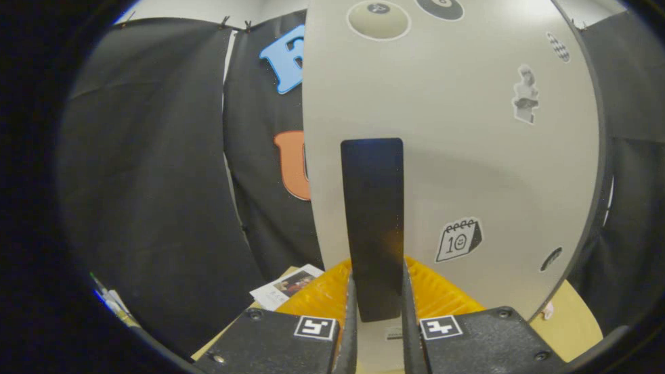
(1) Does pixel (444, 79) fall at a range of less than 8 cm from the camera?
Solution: No
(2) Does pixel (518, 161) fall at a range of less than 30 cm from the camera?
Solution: Yes
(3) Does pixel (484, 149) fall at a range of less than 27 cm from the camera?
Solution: Yes
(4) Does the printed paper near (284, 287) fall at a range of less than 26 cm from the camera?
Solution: No
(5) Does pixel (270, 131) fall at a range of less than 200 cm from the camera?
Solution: Yes
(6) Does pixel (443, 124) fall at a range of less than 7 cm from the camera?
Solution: No
